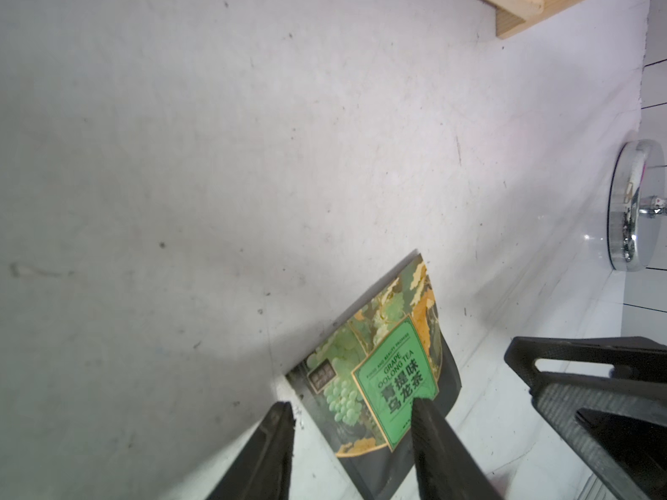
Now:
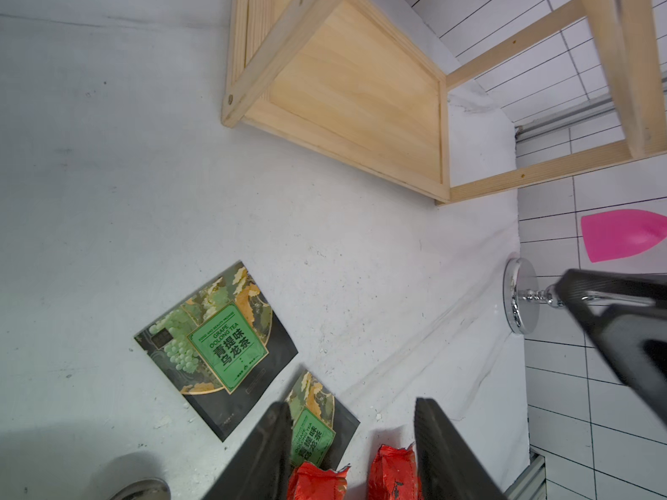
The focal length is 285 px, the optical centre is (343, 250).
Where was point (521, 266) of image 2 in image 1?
[647, 156]
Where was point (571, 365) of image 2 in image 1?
out of view
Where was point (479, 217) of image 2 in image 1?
[588, 63]
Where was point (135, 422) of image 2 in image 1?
out of view
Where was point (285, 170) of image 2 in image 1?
out of view
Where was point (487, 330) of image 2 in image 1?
[581, 280]
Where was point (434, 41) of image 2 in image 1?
out of view
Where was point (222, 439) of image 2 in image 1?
out of view
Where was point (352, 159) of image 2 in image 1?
out of view
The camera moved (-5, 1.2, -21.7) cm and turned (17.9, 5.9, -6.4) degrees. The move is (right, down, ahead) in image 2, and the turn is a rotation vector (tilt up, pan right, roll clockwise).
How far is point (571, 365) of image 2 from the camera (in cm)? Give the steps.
In image 1: out of view, so can't triangulate
Depth ≈ 61.5 cm
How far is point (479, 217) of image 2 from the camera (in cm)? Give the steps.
In image 1: (588, 63)
Lens distortion: small, but non-square pixels can throw off triangulation
Depth ≈ 51.9 cm
